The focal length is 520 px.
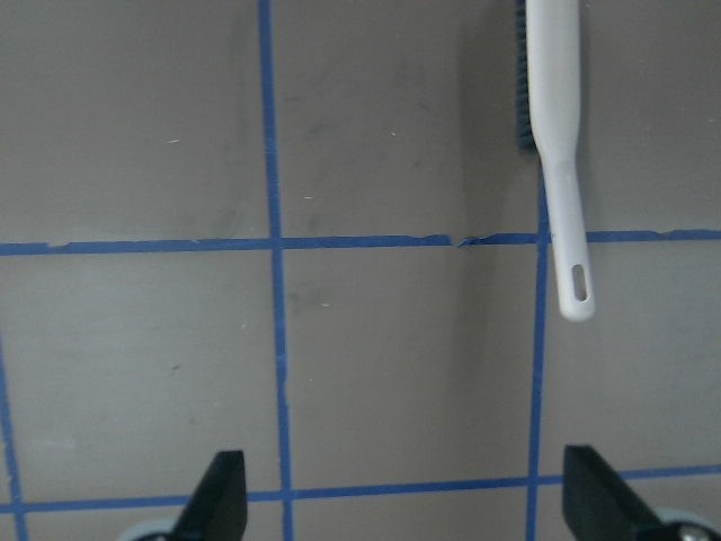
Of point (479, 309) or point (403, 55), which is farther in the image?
point (479, 309)

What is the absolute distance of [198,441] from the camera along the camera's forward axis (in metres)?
0.478

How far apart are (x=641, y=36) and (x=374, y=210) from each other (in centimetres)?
27.1

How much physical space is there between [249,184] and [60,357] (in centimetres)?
22.5

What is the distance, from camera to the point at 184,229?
445 millimetres

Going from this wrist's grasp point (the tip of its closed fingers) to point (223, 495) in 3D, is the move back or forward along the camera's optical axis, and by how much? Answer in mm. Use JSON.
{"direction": "back", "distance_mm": 36}

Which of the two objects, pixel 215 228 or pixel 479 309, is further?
pixel 479 309

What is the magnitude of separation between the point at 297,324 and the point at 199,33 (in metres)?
0.254

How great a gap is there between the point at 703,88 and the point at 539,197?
172 millimetres

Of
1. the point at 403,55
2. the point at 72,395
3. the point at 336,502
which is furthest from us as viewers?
the point at 336,502

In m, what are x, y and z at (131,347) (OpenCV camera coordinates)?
(-0.202, 0.066, 0.458)

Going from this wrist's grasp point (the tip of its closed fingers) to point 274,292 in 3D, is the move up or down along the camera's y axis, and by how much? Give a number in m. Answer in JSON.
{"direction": "up", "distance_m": 0.040}

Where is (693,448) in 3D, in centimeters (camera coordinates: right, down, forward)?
(32.9, 17.4, 51.6)

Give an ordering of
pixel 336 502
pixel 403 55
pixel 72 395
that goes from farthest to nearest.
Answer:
pixel 336 502, pixel 72 395, pixel 403 55

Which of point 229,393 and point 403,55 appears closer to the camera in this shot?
point 403,55

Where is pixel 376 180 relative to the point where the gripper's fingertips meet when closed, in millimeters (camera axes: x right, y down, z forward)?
(1, -136, 289)

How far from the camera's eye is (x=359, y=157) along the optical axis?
1.461ft

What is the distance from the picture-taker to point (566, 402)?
1.633ft

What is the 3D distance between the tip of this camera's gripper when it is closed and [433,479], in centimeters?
37.3

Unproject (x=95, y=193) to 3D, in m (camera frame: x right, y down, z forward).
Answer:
(-0.222, -0.066, 0.434)

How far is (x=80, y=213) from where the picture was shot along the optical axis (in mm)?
436

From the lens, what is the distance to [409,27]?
0.431m

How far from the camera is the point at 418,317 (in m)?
0.473

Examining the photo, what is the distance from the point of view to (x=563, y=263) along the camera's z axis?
0.394 meters

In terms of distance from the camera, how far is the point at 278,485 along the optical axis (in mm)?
491

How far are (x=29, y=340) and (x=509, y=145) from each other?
0.448 metres

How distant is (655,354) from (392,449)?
0.869ft
